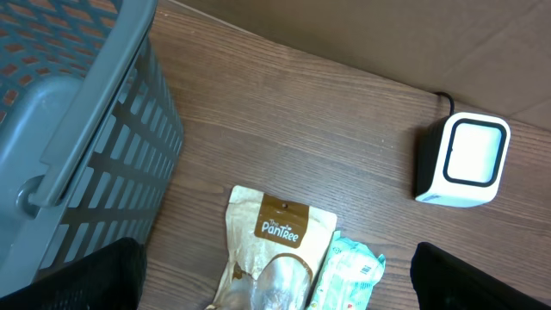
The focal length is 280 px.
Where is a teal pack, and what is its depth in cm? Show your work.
Location: (353, 269)
Edge pixels: (321, 269), (373, 288)
Size in pixels = √((373 − 321)² + (288 − 269)²) = 55 px
True size ≈ 7.5 cm
Distance = focal length × true size ÷ size in pixels = 280 × 7.5 ÷ 55 = 38.2 cm
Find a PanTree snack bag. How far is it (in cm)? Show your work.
Location: (280, 229)
Edge pixels: (228, 249), (317, 271)
Size in pixels = √((317 − 228)² + (271 − 249)²) = 92 px
True size ≈ 12.2 cm
Distance = focal length × true size ÷ size in pixels = 280 × 12.2 ÷ 92 = 37.1 cm
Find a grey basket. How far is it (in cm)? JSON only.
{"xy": [92, 130], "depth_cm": 14.9}
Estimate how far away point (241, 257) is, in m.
0.36
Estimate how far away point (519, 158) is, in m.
0.44
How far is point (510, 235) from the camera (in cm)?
41.7
